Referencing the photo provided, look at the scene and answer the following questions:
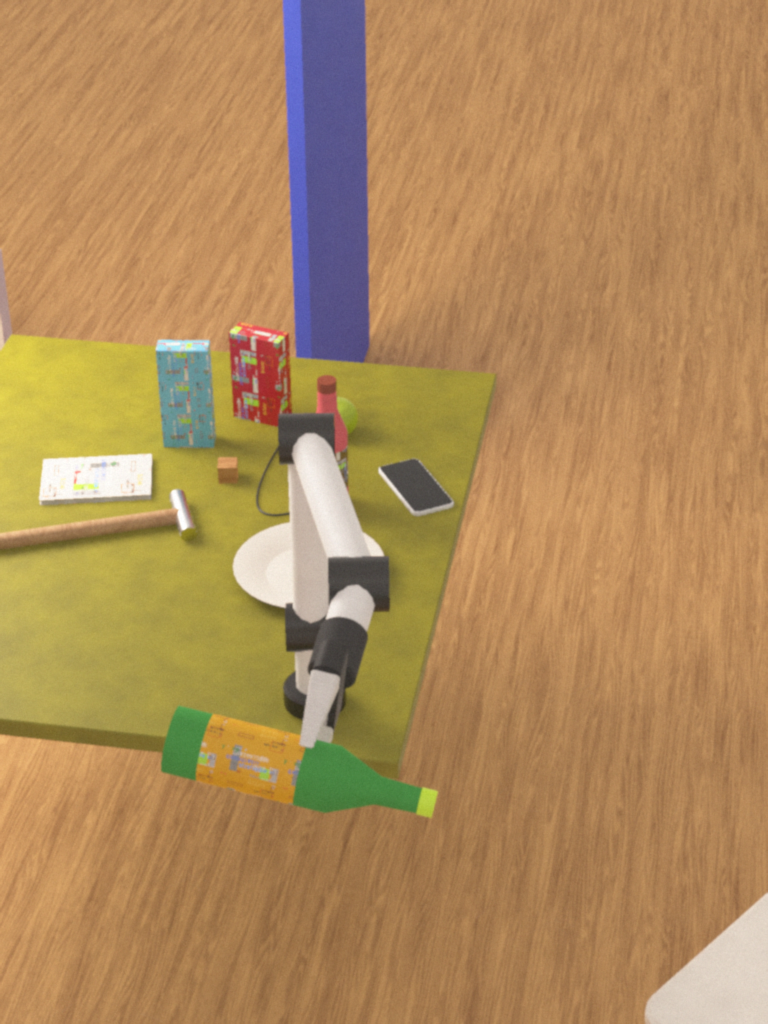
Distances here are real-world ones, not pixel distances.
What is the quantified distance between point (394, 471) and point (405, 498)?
8.1 centimetres

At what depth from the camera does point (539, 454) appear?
4.609 meters

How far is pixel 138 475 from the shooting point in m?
3.248

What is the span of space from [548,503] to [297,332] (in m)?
0.686

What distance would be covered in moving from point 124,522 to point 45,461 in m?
0.248

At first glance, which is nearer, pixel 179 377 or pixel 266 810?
pixel 179 377

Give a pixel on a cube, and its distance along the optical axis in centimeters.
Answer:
(227, 470), 323.0 centimeters

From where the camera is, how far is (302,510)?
2.602 meters

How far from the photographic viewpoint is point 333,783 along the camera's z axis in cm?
216.4

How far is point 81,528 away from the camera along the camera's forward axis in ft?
10.179

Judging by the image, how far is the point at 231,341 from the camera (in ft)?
10.925

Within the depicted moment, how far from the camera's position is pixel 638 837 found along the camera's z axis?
355.8 centimetres

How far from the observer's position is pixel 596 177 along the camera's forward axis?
5.854 metres

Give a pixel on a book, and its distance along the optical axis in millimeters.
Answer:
(96,479), 3239 millimeters

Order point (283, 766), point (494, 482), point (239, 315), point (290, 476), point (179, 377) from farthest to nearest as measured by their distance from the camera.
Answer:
point (239, 315) > point (494, 482) > point (179, 377) > point (290, 476) > point (283, 766)

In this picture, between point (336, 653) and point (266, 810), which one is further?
point (266, 810)

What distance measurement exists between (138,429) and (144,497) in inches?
8.47

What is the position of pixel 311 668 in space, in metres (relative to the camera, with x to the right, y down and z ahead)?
(-0.083, 0.179, 2.282)

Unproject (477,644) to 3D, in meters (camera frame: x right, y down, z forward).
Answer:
(0.189, 0.267, 4.022)
